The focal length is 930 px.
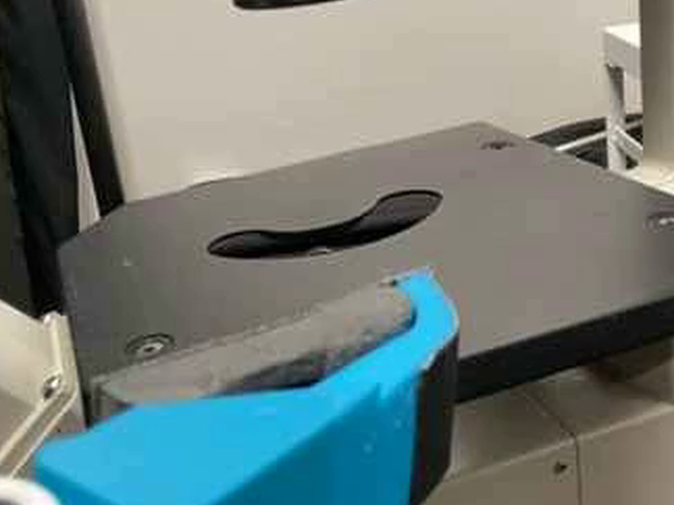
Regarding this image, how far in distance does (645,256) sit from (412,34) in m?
0.705

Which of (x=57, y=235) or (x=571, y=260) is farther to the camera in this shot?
(x=57, y=235)

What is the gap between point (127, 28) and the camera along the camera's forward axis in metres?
0.911

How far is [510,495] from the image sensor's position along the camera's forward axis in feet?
0.969

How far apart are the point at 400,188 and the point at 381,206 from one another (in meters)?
0.017

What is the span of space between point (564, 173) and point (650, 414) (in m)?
0.095

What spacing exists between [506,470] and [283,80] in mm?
707

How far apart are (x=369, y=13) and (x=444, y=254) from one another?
0.679 metres

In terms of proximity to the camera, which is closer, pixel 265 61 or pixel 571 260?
pixel 571 260

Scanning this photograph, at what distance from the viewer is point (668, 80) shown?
14.00 inches

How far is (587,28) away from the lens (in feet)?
3.161

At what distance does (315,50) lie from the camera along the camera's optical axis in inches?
37.06

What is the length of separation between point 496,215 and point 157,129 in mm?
680

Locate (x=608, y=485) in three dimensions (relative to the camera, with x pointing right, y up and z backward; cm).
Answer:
(8.5, -7.3, -30.6)

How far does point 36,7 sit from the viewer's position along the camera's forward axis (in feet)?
2.902

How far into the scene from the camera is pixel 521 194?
0.340 metres

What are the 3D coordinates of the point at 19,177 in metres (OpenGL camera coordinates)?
(-0.321, 0.075, -0.935)

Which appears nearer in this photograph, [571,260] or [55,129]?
[571,260]

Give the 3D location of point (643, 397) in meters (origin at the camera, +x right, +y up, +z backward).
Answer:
(0.098, -0.046, -0.310)

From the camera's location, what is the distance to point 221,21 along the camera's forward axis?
92.0 cm

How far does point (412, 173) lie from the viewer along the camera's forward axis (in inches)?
14.98
